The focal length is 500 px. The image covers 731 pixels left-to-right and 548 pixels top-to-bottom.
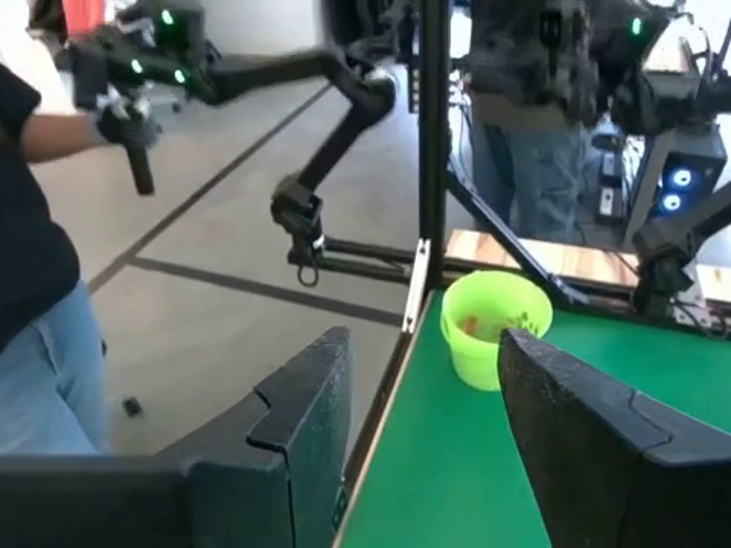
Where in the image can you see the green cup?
[494, 329]

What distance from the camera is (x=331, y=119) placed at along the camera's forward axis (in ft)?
11.69

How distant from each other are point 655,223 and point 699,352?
0.21 m

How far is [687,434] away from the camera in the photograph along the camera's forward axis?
0.06 meters

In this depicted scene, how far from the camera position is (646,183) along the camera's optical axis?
169.2cm

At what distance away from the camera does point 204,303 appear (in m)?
2.21

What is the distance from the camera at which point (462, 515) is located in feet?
1.88

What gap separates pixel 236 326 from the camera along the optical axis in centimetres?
207.4

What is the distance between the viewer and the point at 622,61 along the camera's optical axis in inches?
21.48

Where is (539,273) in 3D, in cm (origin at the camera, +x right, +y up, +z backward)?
(28.2, 0.1, -78.5)

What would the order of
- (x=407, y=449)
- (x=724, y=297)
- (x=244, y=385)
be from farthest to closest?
1. (x=244, y=385)
2. (x=724, y=297)
3. (x=407, y=449)

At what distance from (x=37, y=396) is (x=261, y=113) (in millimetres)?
3264

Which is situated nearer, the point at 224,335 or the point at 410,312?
the point at 410,312

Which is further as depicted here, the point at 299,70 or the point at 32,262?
the point at 32,262

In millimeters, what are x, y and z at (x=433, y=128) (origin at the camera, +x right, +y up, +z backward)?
(95, 203, -688)

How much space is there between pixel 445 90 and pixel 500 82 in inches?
5.54

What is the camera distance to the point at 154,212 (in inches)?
111.52

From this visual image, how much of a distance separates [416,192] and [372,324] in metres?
1.02
